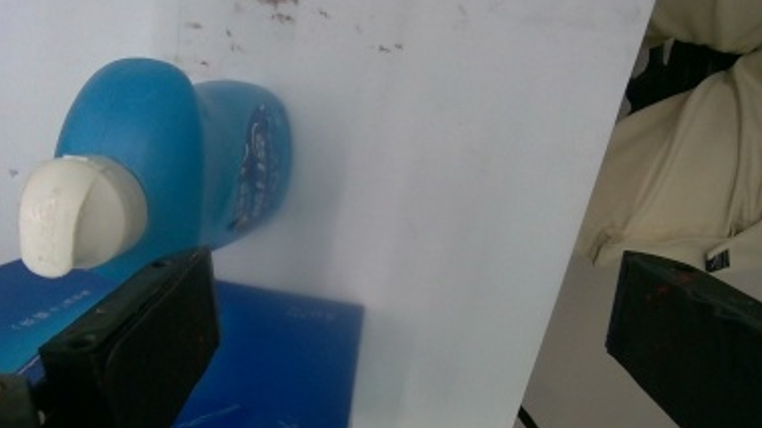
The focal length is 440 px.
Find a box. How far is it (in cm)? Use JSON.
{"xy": [273, 378], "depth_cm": 21.7}
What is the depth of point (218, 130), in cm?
18.2
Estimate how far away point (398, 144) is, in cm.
30.8
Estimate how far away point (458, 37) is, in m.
0.290
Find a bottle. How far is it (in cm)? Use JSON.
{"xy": [202, 156], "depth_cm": 16.7}
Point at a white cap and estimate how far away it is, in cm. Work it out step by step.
Pixel: (75, 217)
Opposite edges: (82, 156), (82, 267)
Apparent size = 267 - 156 = 111 px
Real size ≈ 3.5 cm
Depth = focal length * real size / apparent size = 440 * 3.5 / 111 = 13.9 cm
